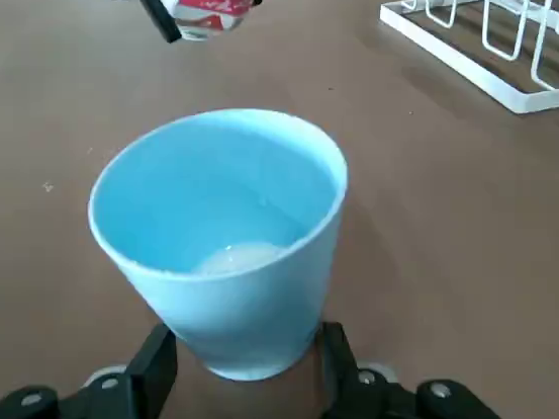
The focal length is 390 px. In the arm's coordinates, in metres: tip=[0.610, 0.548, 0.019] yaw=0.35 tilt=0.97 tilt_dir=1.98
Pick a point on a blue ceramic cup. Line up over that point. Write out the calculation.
Blue ceramic cup: at (221, 228)
Going straight down, the gripper lands at: (255, 350)
Gap right in the picture ~ -0.010 m
Gap up in the picture ~ 0.036 m
Picture right, in the arm's axes = (cos(yaw), sin(yaw)) = (cos(0.35), sin(0.35)) = (0.939, 0.343)
Picture up, in the arm's axes = (-sin(yaw), cos(yaw)) = (-0.343, 0.939)
Move = gap right * picture right + gap up * picture up = -0.010 * (0.939, 0.343) + 0.036 * (-0.343, 0.939) = (-0.022, 0.030) m
Target = tip + move = (0.610, 0.548) + (-0.022, 0.030) = (0.588, 0.578) m
Distance to move = sqrt((-0.022)**2 + 0.030**2) = 0.037 m
Already lined up (within 0.02 m)? 0.037 >= 0.02, so no
